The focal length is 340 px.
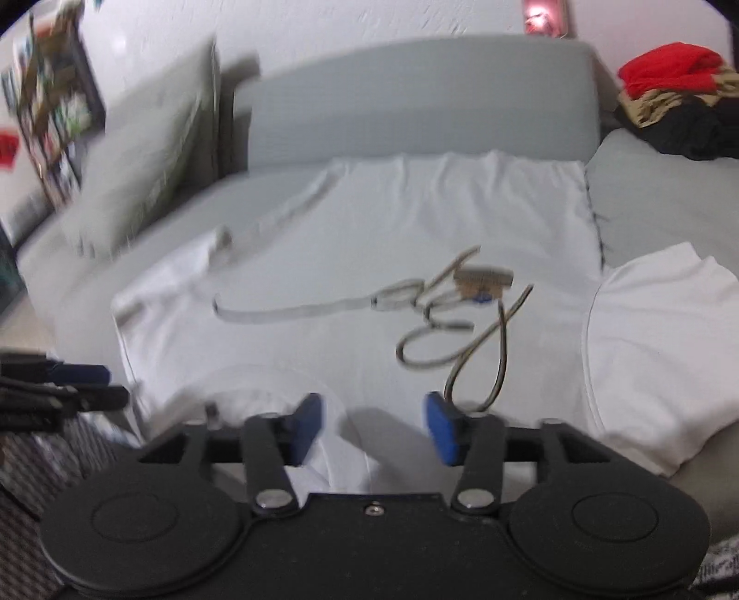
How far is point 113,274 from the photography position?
50.2cm

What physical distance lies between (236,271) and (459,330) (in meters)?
0.266

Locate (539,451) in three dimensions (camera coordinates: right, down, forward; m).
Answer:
(0.042, 0.033, 0.076)

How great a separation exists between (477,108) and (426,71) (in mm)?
123

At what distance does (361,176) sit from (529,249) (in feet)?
1.120

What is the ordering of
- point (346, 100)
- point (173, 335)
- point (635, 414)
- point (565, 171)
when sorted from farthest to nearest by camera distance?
point (346, 100) → point (565, 171) → point (173, 335) → point (635, 414)

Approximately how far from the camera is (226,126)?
2.572 ft

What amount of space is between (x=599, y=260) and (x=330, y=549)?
0.335 meters

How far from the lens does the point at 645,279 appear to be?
0.204m

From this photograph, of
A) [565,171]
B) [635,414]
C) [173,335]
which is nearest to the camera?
[635,414]

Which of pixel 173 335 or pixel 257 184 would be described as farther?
pixel 257 184

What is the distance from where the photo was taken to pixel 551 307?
22.8 centimetres

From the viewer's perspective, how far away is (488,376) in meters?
0.189

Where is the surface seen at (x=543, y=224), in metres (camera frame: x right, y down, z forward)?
(0.188, -0.110, 0.340)

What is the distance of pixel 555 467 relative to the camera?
63 millimetres

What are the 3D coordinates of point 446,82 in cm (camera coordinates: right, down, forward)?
(12.8, -42.8, 49.6)

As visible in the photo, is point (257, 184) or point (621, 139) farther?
point (257, 184)

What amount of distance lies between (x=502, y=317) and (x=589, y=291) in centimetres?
9.4

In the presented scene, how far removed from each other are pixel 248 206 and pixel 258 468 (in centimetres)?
58.1

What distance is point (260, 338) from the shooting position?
265 millimetres

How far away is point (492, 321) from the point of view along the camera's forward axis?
225mm

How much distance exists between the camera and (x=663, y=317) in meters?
0.173

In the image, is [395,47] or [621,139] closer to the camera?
[621,139]
